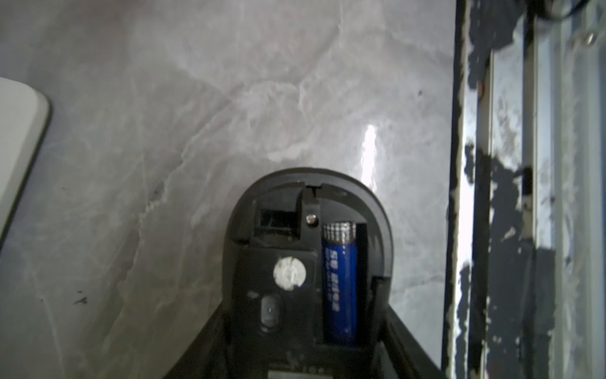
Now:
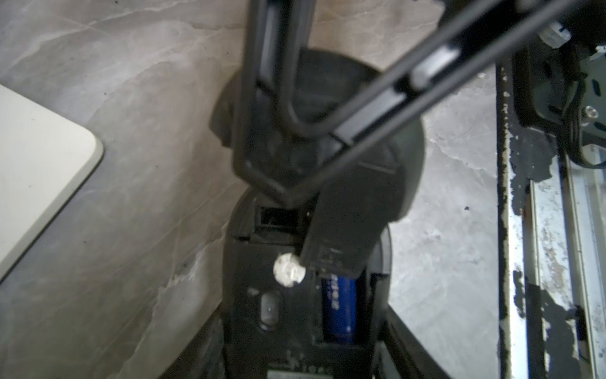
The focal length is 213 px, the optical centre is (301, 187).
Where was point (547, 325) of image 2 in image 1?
[494, 186]
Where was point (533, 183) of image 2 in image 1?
[493, 52]
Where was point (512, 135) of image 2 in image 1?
[474, 4]
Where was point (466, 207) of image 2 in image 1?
[419, 92]
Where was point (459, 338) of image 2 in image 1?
[410, 209]
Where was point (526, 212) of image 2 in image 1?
[485, 87]
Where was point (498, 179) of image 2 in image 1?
[455, 57]
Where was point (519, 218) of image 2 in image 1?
[475, 93]
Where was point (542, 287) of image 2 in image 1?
[492, 154]
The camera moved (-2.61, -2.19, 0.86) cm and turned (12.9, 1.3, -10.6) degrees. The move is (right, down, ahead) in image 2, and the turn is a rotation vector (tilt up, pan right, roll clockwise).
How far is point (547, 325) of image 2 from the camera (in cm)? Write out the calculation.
In image 1: (494, 186)
Lens distortion: small, but non-square pixels can throw off triangulation
Estimated depth ≈ 11.6 cm
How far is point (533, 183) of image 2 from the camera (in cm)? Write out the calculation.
In image 1: (493, 52)
Lens distortion: small, but non-square pixels can throw off triangulation
Estimated depth ≈ 14.2 cm
